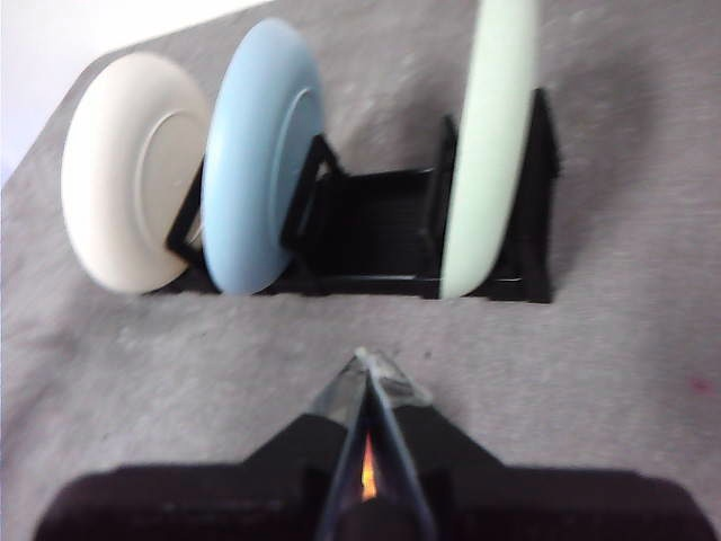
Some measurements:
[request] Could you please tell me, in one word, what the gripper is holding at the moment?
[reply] Nothing
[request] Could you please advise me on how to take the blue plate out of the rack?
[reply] Grip it gently by its rim and lift it straight up so that it clears the slot without moving the rack.
[request] What is the distance between the camera and the rack near column 383, row 231 in inches?
[reply] The depth is 17.0 inches.
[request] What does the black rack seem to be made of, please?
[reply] Plastic, it seems
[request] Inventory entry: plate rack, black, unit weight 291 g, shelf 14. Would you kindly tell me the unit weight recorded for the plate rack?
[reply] The recorded unit weight of the plate rack is 291 g.
